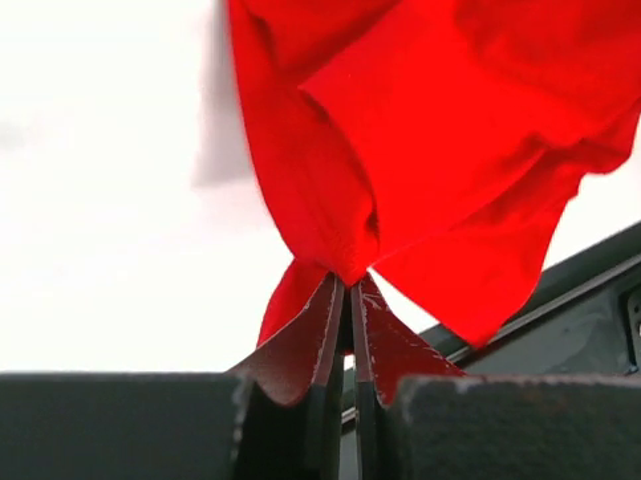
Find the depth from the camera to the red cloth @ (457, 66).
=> ~253 mm
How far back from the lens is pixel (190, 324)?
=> ~285 mm
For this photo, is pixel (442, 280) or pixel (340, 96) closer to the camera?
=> pixel (340, 96)
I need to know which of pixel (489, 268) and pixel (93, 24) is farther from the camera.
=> pixel (489, 268)
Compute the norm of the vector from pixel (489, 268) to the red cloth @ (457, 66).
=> ~157 mm
